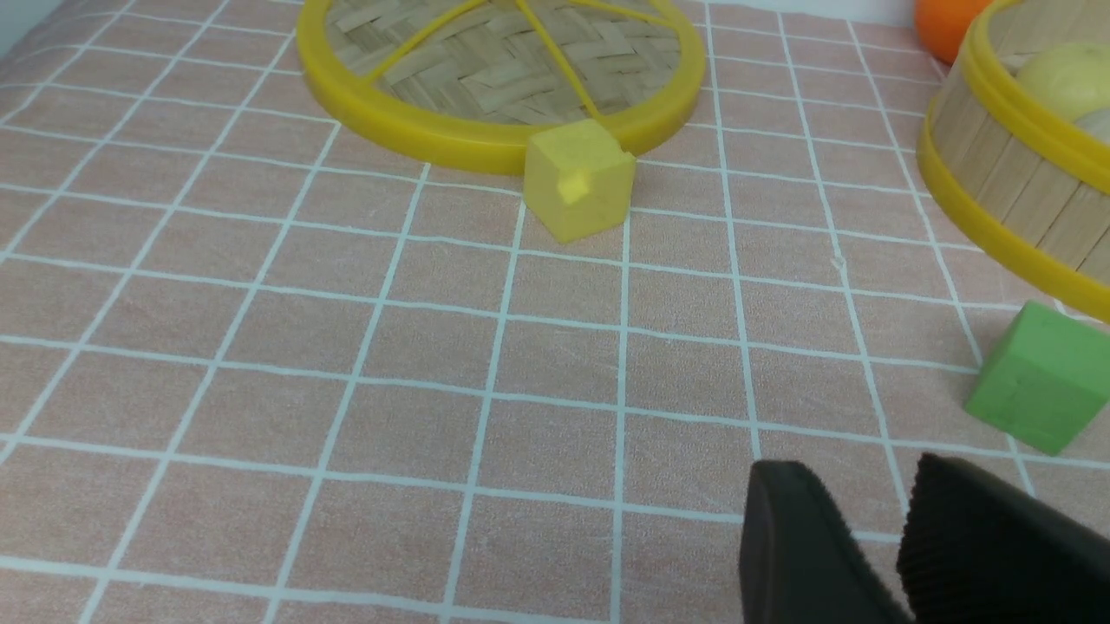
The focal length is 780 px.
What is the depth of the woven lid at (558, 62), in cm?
44.1
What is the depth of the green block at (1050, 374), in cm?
30.4
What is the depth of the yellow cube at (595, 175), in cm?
37.7
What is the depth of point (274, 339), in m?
0.304
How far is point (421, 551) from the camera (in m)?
0.250
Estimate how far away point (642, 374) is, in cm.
32.0
